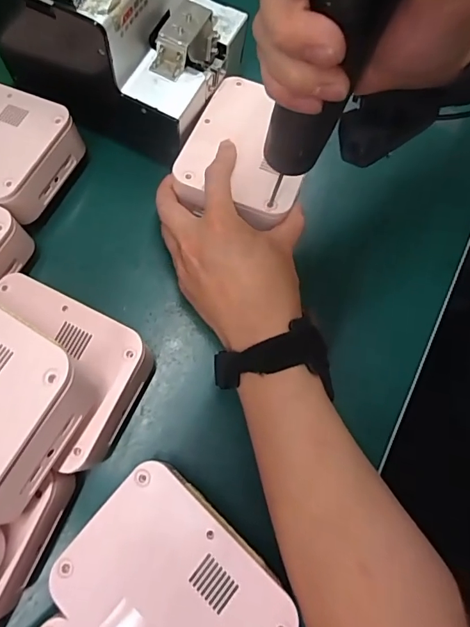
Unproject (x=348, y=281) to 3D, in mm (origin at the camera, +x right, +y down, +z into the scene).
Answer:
(99, -32, 414)

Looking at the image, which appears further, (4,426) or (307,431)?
(307,431)

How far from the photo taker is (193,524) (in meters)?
0.299

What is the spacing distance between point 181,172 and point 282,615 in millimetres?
291

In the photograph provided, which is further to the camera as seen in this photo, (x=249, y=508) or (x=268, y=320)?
(x=249, y=508)

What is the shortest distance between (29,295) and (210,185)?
0.508 ft

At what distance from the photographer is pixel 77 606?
28.7 centimetres

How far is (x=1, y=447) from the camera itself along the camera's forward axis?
22.7cm

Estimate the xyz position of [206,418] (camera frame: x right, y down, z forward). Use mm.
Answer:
(-24, 78, 359)

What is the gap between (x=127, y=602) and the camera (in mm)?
288

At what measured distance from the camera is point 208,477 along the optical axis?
341mm

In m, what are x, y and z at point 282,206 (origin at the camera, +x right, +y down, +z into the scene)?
(0.034, -0.082, 0.333)

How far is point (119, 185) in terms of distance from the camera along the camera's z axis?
1.302 feet

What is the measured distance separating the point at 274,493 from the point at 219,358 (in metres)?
0.087

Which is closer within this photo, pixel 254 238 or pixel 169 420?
pixel 254 238

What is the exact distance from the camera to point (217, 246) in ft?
0.986

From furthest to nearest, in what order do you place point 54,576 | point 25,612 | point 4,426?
1. point 25,612
2. point 54,576
3. point 4,426

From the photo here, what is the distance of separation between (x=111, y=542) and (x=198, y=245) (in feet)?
0.641

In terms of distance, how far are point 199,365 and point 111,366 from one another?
0.087 metres

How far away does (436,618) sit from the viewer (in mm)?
278

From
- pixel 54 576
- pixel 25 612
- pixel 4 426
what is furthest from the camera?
pixel 25 612

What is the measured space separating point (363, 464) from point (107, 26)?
1.071 ft

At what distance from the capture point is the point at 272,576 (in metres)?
0.297
